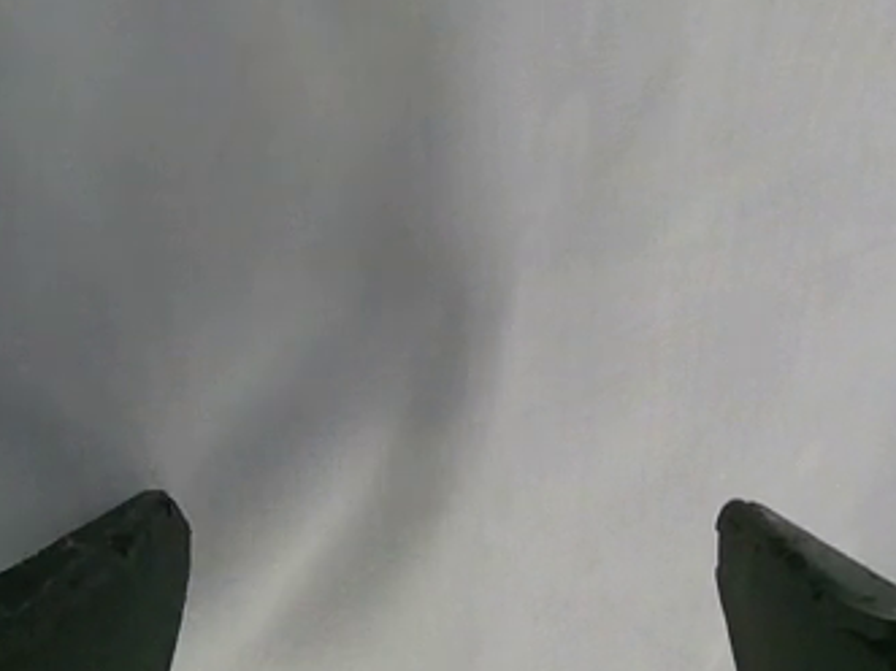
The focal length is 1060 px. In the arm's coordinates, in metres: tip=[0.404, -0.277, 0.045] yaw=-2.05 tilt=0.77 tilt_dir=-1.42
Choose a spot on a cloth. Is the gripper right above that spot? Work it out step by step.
Cloth: pixel (453, 155)
Going straight down, the gripper lands at: (350, 447)
Offset right in the image ≈ 0.019 m
Offset up in the image ≈ 0.045 m
Image right, in the arm's axes = (cos(yaw), sin(yaw)) = (cos(-2.05), sin(-2.05)) = (-0.461, -0.887)
Image up, in the arm's axes = (-sin(yaw), cos(yaw)) = (0.887, -0.461)
Move = offset right · image right + offset up · image up = 0.019 · (-0.461, -0.887) + 0.045 · (0.887, -0.461) = (0.031, -0.038) m
Target = tip + move = (0.404, -0.277) + (0.031, -0.038) = (0.435, -0.315) m
Length of the move = √(0.031² + (-0.038)²) = 0.049 m
Lined up (within 0.02 m)? 0.049 ≥ 0.02, so no
